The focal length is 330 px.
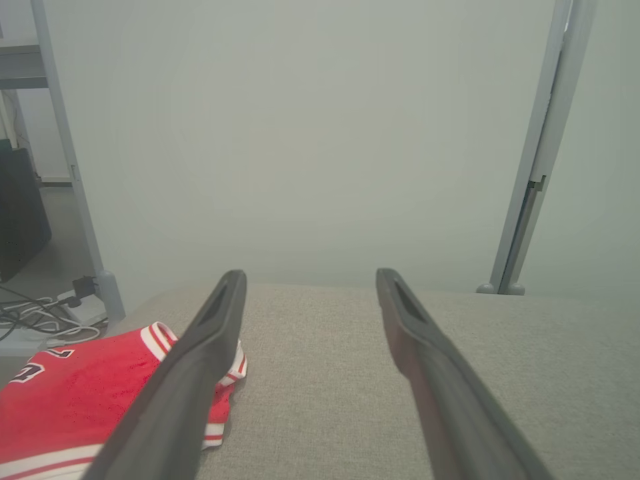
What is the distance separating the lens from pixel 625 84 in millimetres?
628

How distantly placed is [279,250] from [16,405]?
1.942ft

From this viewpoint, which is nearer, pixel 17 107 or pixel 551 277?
pixel 551 277

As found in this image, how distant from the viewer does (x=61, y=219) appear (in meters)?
2.109

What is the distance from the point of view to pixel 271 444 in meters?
0.257

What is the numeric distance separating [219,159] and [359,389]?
1.917 feet

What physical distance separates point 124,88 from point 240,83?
0.243 metres

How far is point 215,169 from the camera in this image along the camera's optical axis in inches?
28.80

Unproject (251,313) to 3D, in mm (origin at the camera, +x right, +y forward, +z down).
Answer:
(-94, 443, 100)

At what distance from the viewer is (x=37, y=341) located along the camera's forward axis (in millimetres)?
920

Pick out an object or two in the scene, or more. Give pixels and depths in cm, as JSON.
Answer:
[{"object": "jersey", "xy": [84, 401], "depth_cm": 23.7}]

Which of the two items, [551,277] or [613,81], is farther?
[551,277]

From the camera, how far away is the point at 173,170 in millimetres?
735

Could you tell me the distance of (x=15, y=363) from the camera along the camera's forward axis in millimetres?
866

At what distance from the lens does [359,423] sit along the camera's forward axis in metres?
0.274

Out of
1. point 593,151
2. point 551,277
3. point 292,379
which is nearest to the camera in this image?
point 292,379

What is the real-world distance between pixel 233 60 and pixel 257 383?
1.993ft

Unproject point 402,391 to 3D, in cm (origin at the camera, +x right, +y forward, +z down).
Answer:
(7.9, 30.6, 14.5)
